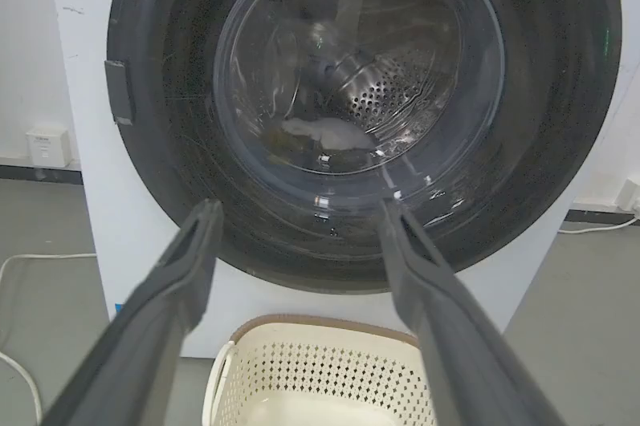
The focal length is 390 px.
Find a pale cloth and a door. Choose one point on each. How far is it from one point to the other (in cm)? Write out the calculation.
Pale cloth: at (328, 135), depth ~ 48.5 cm
Door: at (163, 173), depth ~ 42.7 cm
Difference in the image plane ~ 18.9 cm
Depth difference = 48.5 - 42.7 = 5.8 cm
Straight-line distance = sqrt(difference in the image plane**2 + depth difference**2) = sqrt(18.9**2 + 5.8**2) = 19.8 cm
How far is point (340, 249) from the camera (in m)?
0.48
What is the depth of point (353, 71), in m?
0.45
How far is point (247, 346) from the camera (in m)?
0.55
